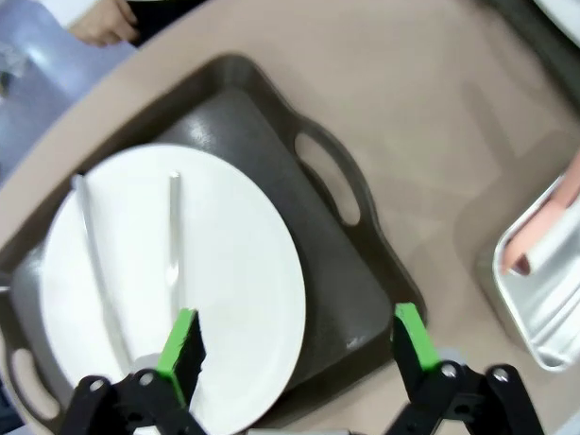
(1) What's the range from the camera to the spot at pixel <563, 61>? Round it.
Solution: approx. 27 cm
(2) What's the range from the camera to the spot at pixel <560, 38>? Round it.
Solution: approx. 28 cm
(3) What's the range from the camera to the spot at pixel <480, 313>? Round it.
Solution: approx. 26 cm
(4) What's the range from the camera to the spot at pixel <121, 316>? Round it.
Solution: approx. 27 cm
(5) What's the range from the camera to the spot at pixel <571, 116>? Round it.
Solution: approx. 27 cm
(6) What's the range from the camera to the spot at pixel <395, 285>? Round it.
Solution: approx. 25 cm
